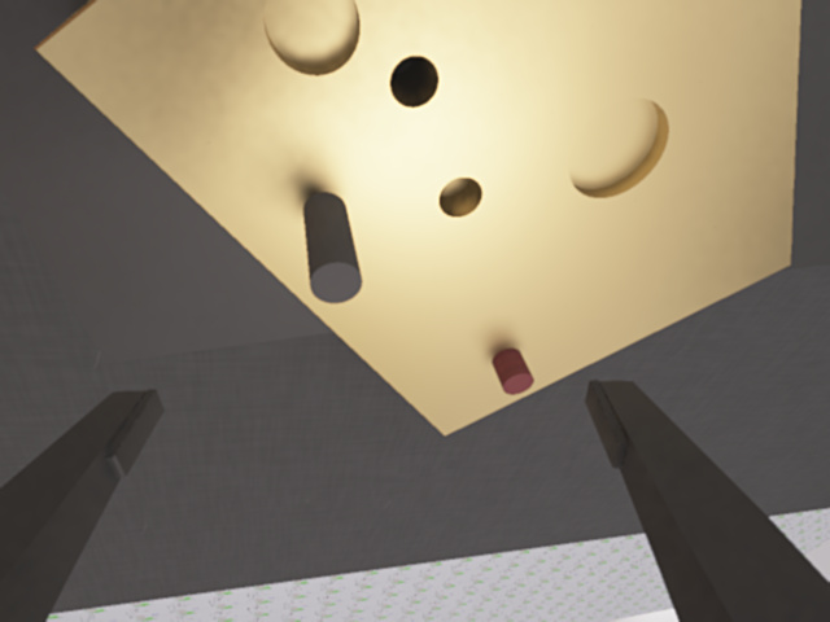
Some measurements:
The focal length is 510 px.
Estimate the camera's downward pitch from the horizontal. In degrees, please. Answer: 46 deg
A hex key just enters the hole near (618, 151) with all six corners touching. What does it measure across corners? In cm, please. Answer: 3.5 cm
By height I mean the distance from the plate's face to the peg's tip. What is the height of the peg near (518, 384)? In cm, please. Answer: 1.5 cm
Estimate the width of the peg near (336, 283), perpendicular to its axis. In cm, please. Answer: 1.4 cm
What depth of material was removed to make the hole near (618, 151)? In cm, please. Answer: 0.7 cm
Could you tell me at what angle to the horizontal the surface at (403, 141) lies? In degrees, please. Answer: 0 deg
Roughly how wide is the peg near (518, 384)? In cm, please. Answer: 1.4 cm
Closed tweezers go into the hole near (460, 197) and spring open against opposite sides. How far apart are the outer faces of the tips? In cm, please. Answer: 1.5 cm
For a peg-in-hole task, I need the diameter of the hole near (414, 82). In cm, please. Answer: 1.4 cm
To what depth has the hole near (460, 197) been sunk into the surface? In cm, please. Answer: 1.5 cm
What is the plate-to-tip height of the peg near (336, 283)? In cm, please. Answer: 3.6 cm
